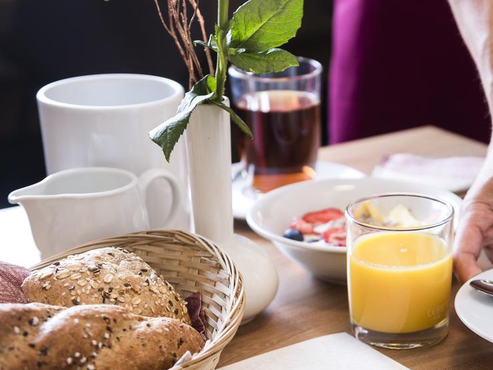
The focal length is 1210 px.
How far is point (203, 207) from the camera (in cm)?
87.0
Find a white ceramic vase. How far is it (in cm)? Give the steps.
Position in the image: (219, 203)
Edges: (193, 111), (257, 313)
Apparent span = √((257 − 193)² + (313 − 111)²) = 212 px
True span ≈ 15.0 cm
Distance from the camera = focal length × true span ÷ apparent span = 1210 × 15.0 ÷ 212 = 85.6 cm
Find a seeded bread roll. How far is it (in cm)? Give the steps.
Position in the image: (105, 285)
Edges: (30, 274), (180, 297)
Apparent span = √((180 − 30)² + (297 − 274)²) = 152 px
True span ≈ 9.7 cm
Distance from the camera = focal length × true span ÷ apparent span = 1210 × 9.7 ÷ 152 = 77.2 cm
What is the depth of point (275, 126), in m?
1.092
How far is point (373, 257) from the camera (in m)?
0.835
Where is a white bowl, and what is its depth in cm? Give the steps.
Position in the image: (321, 198)
Edges: (256, 233), (458, 197)
Apparent span = √((458 − 256)² + (233 − 197)²) = 205 px
True span ≈ 16.9 cm
Distance from the camera = focal length × true span ÷ apparent span = 1210 × 16.9 ÷ 205 = 99.8 cm
